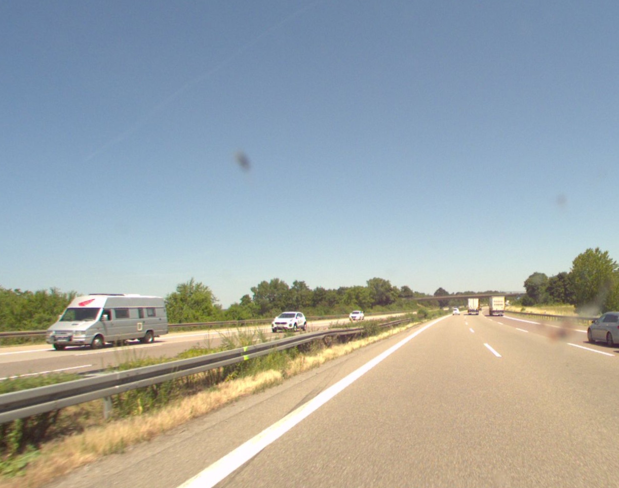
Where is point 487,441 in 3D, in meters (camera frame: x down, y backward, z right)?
(2.18, -5.02, 1.96)

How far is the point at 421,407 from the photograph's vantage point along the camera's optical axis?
23.9ft

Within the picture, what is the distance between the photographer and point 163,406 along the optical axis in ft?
28.7

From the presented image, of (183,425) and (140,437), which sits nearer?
(140,437)

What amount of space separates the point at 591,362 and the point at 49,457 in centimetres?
1241

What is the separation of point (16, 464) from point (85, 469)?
629 mm

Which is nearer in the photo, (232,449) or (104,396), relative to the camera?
(232,449)

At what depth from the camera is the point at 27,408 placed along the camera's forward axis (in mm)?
6263

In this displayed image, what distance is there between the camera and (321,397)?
28.6ft

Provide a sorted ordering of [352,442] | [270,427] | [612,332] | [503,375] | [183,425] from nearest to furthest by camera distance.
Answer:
[352,442] < [270,427] < [183,425] < [503,375] < [612,332]

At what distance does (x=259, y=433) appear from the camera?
632 cm

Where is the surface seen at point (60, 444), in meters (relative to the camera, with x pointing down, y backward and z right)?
(2.27, -6.26, -2.70)

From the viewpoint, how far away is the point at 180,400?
902 centimetres

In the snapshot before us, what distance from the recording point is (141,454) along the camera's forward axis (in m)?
5.95

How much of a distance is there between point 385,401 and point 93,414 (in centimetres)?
423

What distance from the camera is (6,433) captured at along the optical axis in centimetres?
640

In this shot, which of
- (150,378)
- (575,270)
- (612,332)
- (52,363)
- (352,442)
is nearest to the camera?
(352,442)

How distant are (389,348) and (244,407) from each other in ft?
38.7

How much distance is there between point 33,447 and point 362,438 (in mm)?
3466

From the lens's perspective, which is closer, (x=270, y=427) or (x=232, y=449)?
(x=232, y=449)

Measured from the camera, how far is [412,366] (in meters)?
12.8

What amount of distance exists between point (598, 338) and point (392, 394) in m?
14.7

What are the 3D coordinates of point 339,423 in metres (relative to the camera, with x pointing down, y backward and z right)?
(2.39, -6.56, 0.41)
